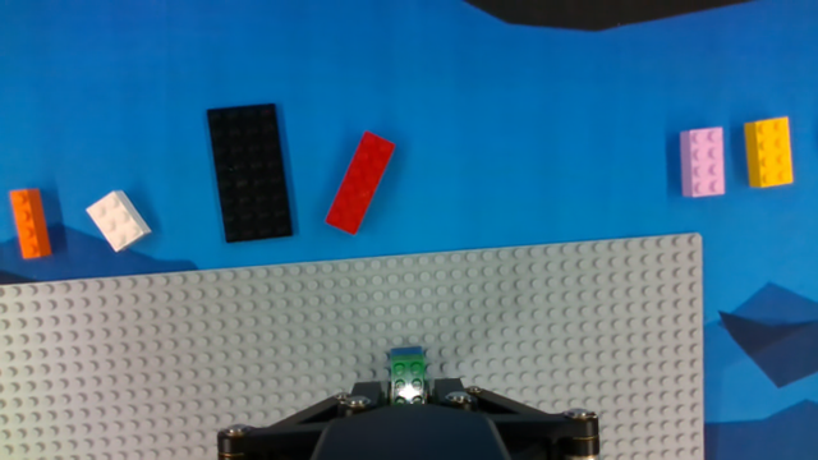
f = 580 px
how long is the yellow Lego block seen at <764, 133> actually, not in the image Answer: Somewhere around 3.1 centimetres.
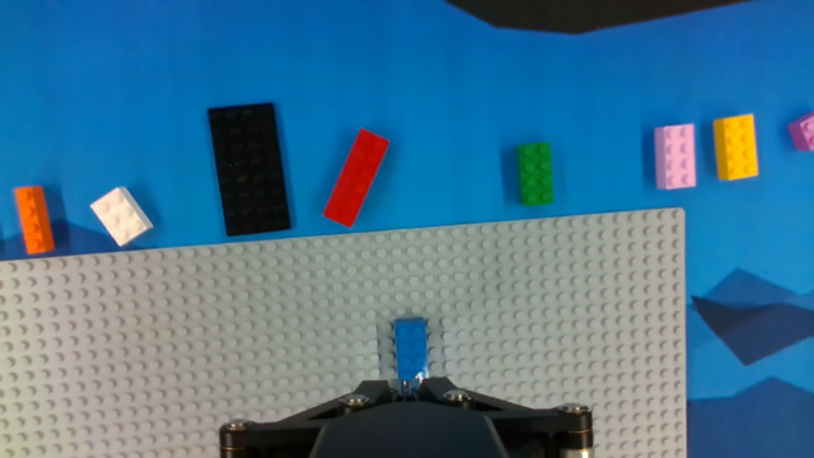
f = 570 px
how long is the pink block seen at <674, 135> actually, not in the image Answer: Somewhere around 3.2 centimetres.
